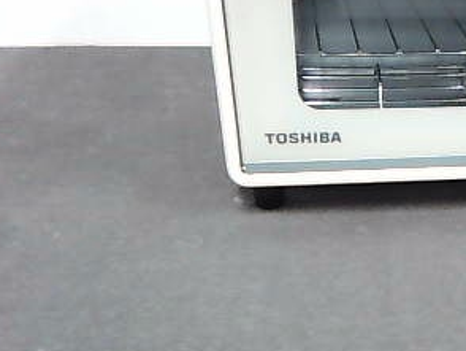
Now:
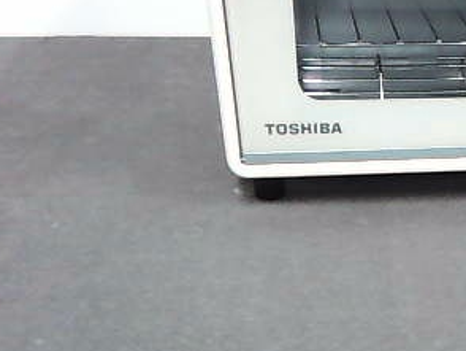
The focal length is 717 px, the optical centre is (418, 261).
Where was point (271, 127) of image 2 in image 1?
[271, 137]
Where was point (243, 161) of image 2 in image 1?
[243, 170]
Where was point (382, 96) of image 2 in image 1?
[381, 105]
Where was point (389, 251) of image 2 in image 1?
[388, 259]
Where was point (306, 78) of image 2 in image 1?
[306, 88]
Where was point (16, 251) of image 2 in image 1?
[17, 260]
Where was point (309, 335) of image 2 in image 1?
[309, 344]
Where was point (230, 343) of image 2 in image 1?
out of view
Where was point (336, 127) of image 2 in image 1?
[336, 137]
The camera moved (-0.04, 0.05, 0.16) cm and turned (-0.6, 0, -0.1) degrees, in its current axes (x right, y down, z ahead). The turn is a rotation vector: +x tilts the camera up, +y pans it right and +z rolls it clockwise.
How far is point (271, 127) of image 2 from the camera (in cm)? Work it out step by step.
Match in image 1: (271, 137)
Lens distortion: small
Without the rotation = (271, 137) rotated by (0.6, 0, 0.1) degrees = (271, 129)
Shift in y = 129 − 127 = 2 px, too small to triangulate
Depth ≈ 38.9 cm
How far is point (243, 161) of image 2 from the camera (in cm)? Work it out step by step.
Match in image 1: (243, 170)
Lens distortion: small
Without the rotation = (243, 170) rotated by (0.6, 0, 0.1) degrees = (243, 162)
Shift in y = 162 − 161 = 1 px, too small to triangulate
Depth ≈ 39.8 cm
